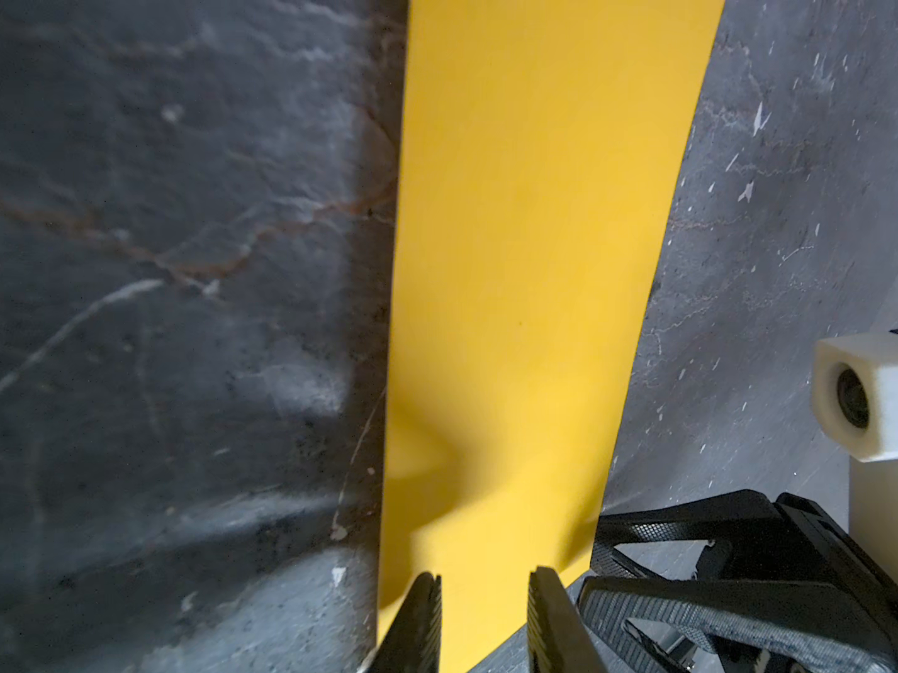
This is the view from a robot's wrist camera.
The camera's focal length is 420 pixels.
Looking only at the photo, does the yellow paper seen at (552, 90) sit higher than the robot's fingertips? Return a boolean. True.
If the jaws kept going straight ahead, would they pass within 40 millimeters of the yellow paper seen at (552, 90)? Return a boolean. False
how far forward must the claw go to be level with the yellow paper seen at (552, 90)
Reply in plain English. Depth-wise, along the approach, the yellow paper seen at (552, 90) lies in front of the fingers by 3.9 centimeters.
